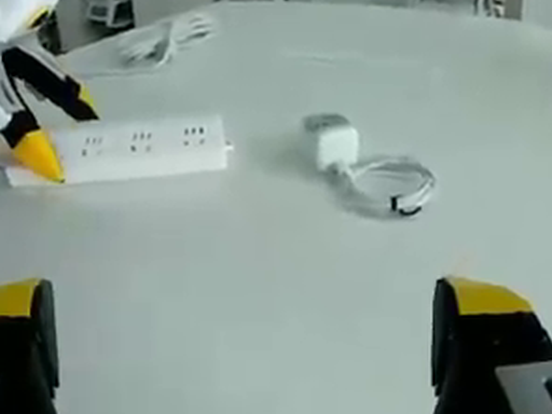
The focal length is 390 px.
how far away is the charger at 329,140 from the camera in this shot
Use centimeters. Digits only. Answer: 30.7
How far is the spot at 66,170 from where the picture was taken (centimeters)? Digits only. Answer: 30.8
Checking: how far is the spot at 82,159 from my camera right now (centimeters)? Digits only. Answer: 30.8
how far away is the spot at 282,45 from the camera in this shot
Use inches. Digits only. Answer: 26.0
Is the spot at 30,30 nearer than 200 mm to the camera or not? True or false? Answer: false
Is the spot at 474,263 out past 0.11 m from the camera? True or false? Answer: true
